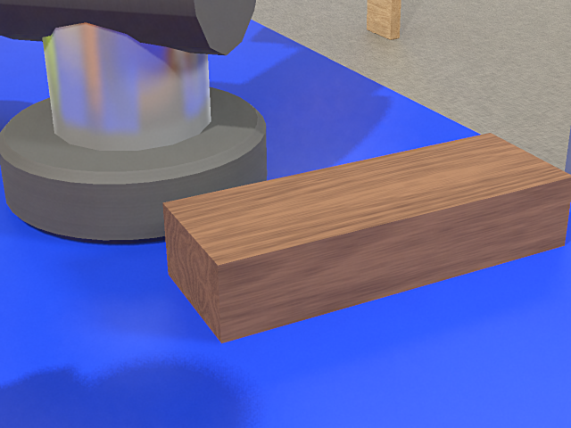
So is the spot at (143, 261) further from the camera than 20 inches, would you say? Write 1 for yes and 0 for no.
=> 0
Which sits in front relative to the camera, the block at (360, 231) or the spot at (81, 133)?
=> block at (360, 231)
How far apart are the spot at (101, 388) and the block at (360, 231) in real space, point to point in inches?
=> 4.4
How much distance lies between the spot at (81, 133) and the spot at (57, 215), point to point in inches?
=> 1.6
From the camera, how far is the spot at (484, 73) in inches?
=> 121.1
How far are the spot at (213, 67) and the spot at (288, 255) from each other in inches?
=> 12.8
